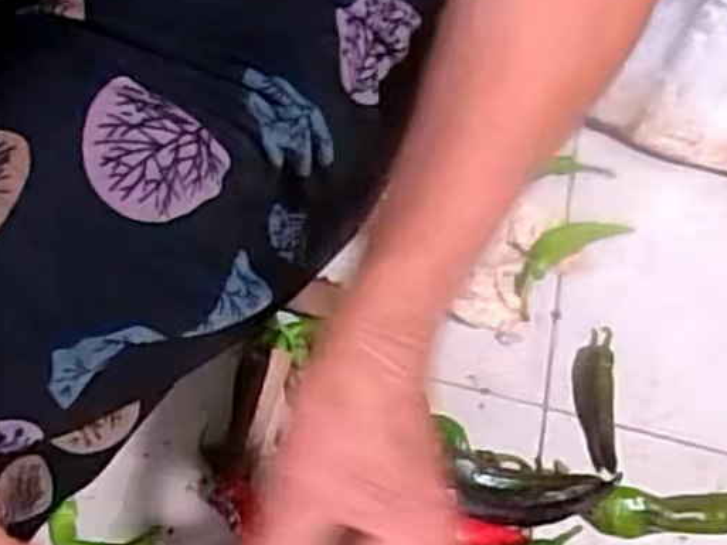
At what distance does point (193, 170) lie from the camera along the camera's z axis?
33.1cm

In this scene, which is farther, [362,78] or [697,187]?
[697,187]

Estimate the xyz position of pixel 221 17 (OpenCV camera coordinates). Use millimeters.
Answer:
(-55, -98, 335)

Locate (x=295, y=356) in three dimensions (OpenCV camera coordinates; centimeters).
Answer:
(-4.5, 5.4, 56.7)

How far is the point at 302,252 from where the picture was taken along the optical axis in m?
0.43

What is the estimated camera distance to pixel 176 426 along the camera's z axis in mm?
540

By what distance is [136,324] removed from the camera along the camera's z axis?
336 mm

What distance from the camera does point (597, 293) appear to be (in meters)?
0.64

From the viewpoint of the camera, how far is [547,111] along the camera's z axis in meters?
0.34

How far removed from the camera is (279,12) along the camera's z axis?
1.129 ft

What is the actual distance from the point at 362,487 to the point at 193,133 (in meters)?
0.14

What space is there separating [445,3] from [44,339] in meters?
0.21

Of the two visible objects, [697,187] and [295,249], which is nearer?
[295,249]

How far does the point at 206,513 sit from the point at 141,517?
0.128 feet

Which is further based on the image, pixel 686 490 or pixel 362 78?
pixel 686 490

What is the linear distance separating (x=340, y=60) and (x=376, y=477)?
17.6cm

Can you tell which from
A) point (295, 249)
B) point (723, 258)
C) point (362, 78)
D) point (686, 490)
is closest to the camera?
point (362, 78)

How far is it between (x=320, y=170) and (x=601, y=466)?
29.1 cm

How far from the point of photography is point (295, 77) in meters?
0.35

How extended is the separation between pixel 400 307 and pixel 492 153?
7.0 cm

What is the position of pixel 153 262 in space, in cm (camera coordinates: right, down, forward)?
(-8.3, -0.4, 34.1)

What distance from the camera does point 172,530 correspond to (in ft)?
1.69

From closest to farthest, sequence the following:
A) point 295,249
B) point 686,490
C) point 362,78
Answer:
point 362,78 < point 295,249 < point 686,490
